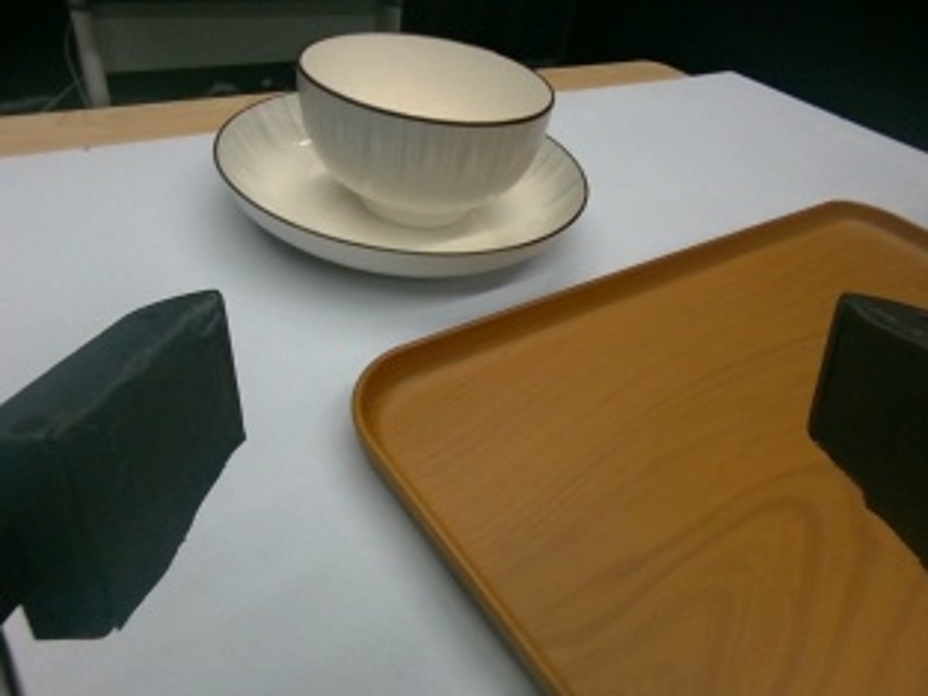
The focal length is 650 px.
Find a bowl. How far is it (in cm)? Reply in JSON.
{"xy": [464, 140], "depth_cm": 25.6}
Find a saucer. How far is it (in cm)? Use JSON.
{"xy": [292, 199], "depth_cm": 32.0}
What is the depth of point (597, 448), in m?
0.227
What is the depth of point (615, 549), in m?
0.197
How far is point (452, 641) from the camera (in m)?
0.169
